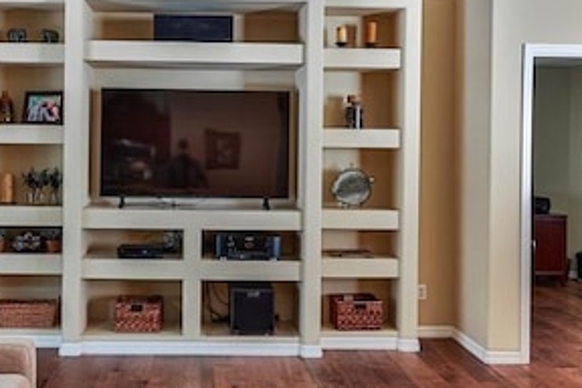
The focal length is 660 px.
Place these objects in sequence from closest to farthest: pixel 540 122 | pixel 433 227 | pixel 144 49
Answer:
pixel 144 49 < pixel 433 227 < pixel 540 122

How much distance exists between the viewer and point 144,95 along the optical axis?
4.51 meters

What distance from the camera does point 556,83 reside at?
7.66m

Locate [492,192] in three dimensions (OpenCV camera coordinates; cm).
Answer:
(128, -1, 446)

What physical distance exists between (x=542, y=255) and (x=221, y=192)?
391cm

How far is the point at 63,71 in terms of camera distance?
4515 mm

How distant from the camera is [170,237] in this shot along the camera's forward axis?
4682 millimetres

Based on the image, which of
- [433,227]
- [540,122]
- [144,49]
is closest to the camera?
[144,49]

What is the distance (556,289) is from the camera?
22.7 feet

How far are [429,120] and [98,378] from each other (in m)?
2.94

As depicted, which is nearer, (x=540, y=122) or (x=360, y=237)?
(x=360, y=237)

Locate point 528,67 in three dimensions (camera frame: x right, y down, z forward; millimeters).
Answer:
(1515, -826, 4455)

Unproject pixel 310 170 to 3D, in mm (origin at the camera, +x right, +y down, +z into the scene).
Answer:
(113, -160, 4439)

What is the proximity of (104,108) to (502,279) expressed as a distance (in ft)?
9.50

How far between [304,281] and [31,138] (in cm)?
211

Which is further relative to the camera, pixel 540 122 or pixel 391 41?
pixel 540 122

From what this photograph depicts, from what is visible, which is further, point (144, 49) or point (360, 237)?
point (360, 237)

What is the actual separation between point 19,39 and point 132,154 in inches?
44.4

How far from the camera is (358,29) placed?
4.96 meters

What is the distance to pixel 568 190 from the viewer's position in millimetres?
7634

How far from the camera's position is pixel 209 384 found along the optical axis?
3879 millimetres

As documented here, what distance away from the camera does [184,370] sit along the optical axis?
410cm

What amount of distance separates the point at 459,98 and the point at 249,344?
231 cm
